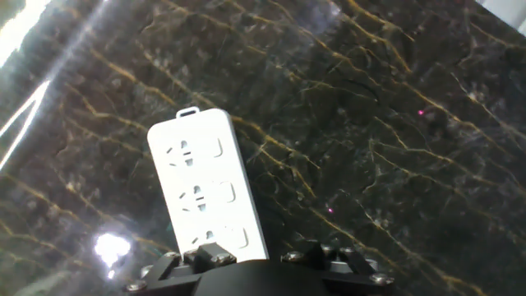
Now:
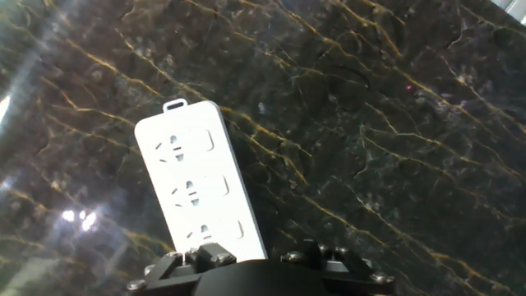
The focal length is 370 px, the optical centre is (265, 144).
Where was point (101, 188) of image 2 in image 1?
[113, 191]
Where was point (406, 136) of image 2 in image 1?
[416, 152]
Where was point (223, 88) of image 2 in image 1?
[234, 98]
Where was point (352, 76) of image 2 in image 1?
[361, 91]
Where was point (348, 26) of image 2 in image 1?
[358, 42]
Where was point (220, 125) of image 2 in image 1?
[230, 132]
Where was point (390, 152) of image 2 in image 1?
[400, 168]
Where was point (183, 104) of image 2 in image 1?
[196, 111]
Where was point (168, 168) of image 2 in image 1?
[178, 172]
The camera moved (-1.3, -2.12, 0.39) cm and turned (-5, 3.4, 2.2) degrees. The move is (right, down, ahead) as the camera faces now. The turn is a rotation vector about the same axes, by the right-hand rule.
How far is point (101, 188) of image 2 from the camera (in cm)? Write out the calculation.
Same point in image 1: (113, 191)
Lens distortion: small
Without the rotation = (113, 191) rotated by (5, -3.4, -2.2) degrees = (89, 166)
Shift in y = 166 - 188 = -22 px
Pixels from centre = 166 - 144 = 22 px
Depth = (focal length * move down - pixels from centre * move ahead) / shift = (370 * (-2.12) - 22 * 0.39) / (-22) = (-784.4 - 8.58) / (-22) = -792.98 / (-22) = 36.0 cm
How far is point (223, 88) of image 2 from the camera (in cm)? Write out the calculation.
Same point in image 1: (234, 98)
Lens distortion: small
Without the rotation = (234, 98) rotated by (5, -3.4, -2.2) degrees = (209, 66)
Shift in y = 66 - 88 = -22 px
Pixels from centre = 66 - 144 = -78 px
Depth = (focal length * move down - pixels from centre * move ahead) / shift = (370 * (-2.12) - (-78) * 0.39) / (-22) = (-784.4 - (-30.42)) / (-22) = -753.98 / (-22) = 34.3 cm
